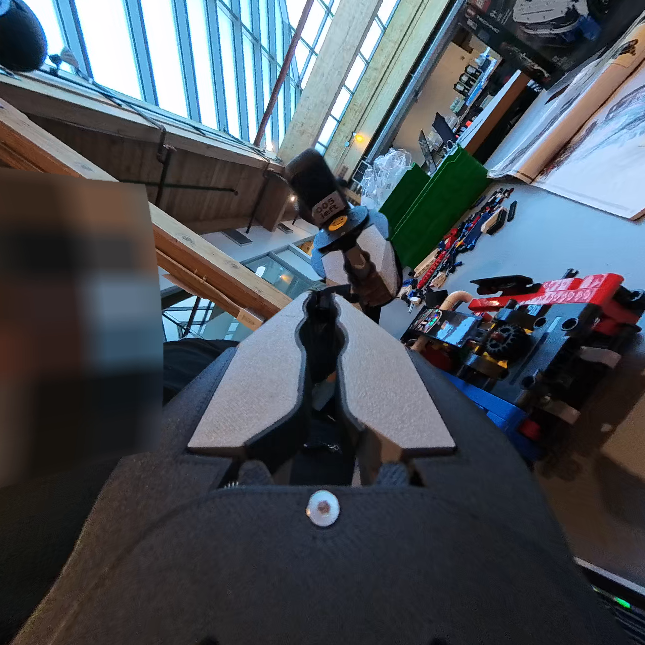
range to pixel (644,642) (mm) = 85
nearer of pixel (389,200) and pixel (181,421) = pixel (181,421)
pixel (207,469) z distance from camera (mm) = 60
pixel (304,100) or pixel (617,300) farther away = pixel (304,100)
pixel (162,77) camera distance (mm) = 3632
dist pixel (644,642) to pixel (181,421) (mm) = 158
